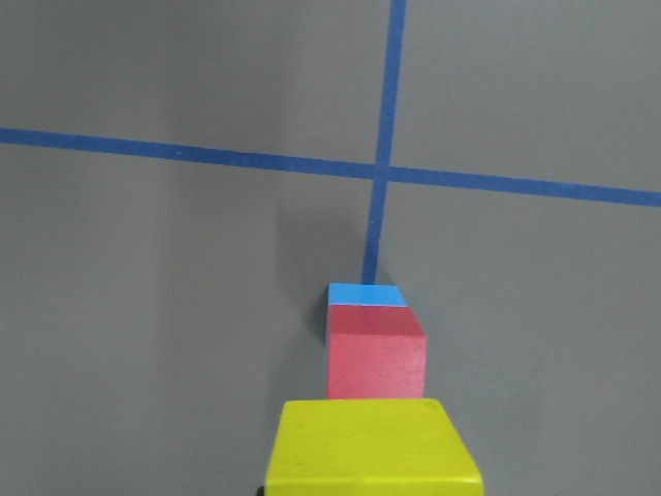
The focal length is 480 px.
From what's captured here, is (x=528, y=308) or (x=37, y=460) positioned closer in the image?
(x=528, y=308)

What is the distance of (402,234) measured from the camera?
330mm

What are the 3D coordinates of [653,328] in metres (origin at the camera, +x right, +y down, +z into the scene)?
(0.230, 0.056, 0.341)

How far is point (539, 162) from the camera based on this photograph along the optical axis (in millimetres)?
320

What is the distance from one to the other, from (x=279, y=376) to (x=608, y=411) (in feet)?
0.800

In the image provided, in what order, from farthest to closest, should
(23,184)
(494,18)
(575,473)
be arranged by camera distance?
(575,473), (23,184), (494,18)

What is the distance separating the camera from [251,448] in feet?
1.181

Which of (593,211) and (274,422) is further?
(274,422)

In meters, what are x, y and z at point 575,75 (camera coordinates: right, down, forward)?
(0.159, -0.113, 0.310)

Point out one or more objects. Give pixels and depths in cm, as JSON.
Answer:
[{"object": "yellow block", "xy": [372, 445], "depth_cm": 13.2}]

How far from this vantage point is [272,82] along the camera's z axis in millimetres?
312

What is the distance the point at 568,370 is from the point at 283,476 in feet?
0.963

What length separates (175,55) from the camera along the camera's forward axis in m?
0.310

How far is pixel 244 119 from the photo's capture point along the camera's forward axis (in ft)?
1.039

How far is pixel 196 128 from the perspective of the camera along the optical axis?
318mm

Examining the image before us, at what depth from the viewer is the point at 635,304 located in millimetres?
338

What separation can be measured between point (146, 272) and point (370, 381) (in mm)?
184

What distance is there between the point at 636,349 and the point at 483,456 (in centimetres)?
13.5
